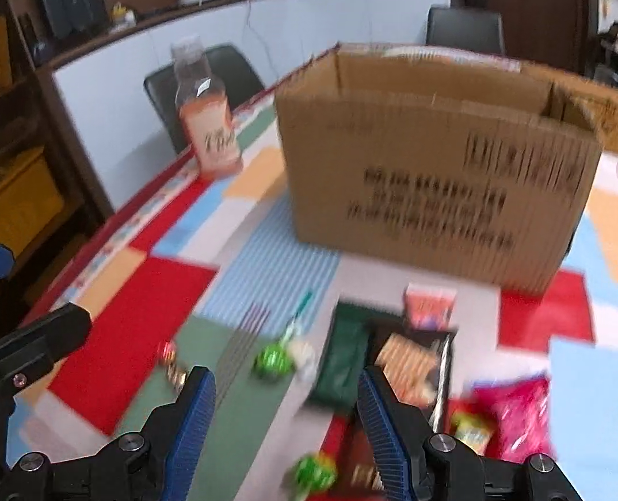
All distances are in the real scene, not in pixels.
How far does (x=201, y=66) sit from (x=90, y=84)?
2.275 ft

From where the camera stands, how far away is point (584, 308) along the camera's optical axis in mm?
241

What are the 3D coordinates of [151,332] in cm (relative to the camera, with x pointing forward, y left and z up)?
(28.2, 13.7, -7.0)

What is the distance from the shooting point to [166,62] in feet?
3.383

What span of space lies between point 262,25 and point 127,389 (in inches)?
69.38

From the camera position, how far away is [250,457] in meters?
0.197

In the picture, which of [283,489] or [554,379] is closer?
[283,489]

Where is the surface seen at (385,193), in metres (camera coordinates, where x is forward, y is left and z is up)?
(0.253, -0.056, 0.042)

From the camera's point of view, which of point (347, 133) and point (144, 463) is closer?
point (144, 463)

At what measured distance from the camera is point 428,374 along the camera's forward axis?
7.86 inches

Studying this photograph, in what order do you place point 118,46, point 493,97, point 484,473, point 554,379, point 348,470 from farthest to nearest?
point 118,46, point 493,97, point 554,379, point 348,470, point 484,473

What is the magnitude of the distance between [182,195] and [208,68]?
0.170m

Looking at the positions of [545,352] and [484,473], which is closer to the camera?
[484,473]

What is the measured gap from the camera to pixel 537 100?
0.871 ft

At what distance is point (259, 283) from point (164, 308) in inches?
3.58

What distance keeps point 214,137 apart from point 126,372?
29.6 centimetres

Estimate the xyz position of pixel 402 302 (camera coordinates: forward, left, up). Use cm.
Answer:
(27.5, -7.5, -4.1)

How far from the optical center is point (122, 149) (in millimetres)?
960

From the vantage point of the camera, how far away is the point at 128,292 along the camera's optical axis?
32.2 centimetres

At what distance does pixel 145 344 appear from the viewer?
0.273 metres

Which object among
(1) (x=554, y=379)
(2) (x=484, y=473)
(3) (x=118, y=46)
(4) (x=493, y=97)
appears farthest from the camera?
(3) (x=118, y=46)

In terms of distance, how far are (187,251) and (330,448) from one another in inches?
9.74

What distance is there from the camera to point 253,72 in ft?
3.234
